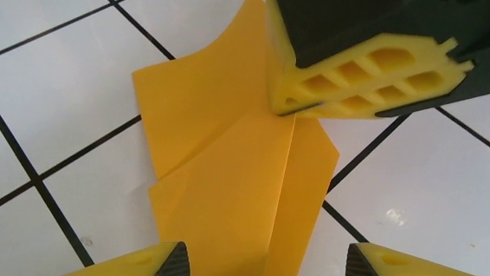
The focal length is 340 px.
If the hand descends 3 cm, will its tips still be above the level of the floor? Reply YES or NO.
YES.

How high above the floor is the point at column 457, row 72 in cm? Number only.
10

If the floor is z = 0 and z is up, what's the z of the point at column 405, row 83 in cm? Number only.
9

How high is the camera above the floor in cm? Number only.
16

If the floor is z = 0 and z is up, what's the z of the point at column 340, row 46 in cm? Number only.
10

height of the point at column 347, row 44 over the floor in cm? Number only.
10

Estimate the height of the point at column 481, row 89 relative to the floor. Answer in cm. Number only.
9

